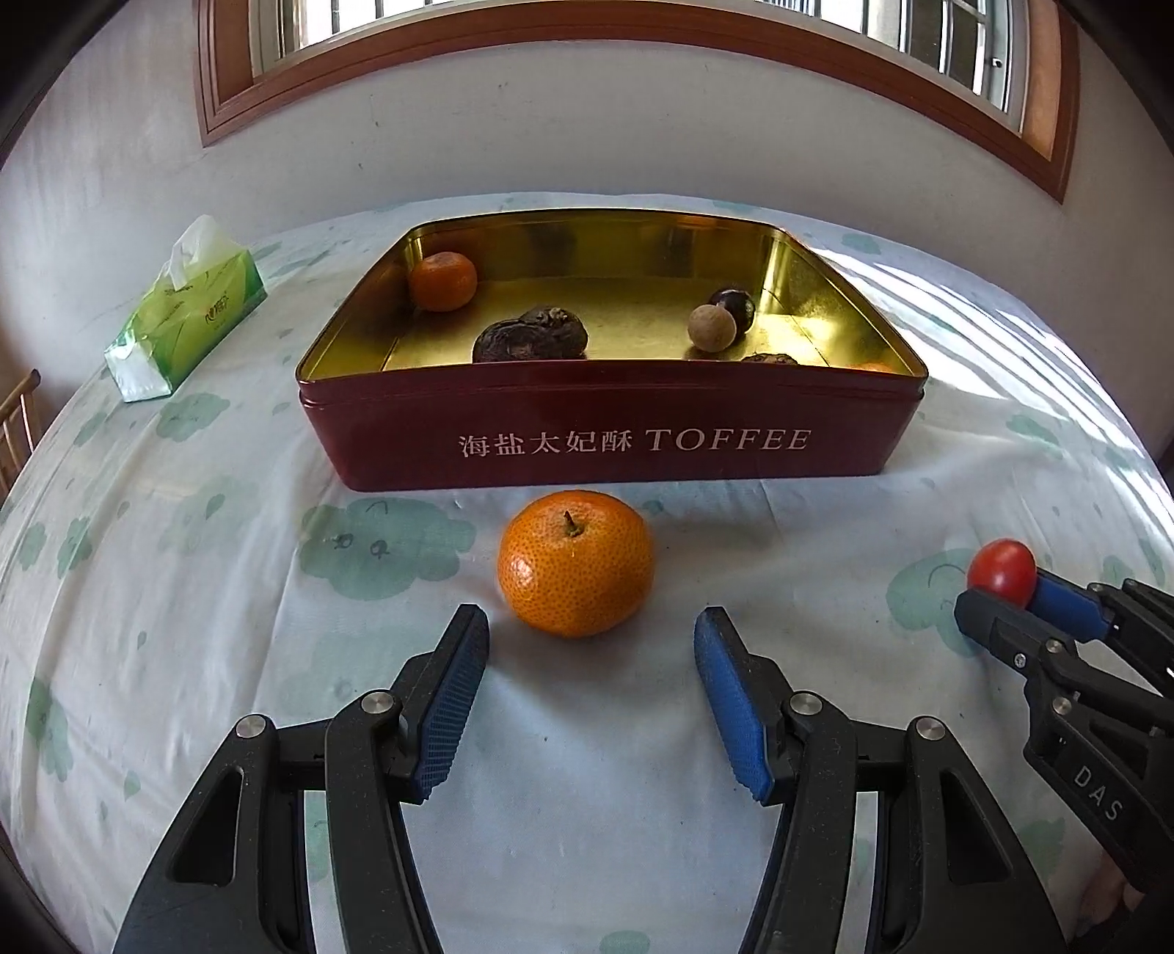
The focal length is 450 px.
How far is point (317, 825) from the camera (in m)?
0.083
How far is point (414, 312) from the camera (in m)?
0.247
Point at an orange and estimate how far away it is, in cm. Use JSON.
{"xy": [577, 562], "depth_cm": 10.7}
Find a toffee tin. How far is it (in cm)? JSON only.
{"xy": [617, 434], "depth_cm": 14.4}
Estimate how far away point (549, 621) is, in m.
0.109
